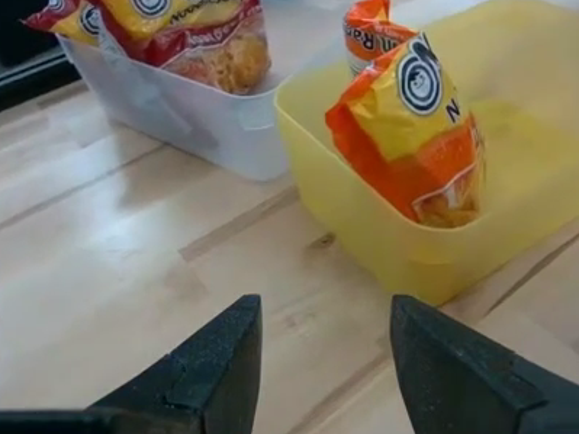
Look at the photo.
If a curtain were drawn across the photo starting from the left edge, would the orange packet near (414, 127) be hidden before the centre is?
no
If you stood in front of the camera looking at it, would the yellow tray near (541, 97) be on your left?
yes
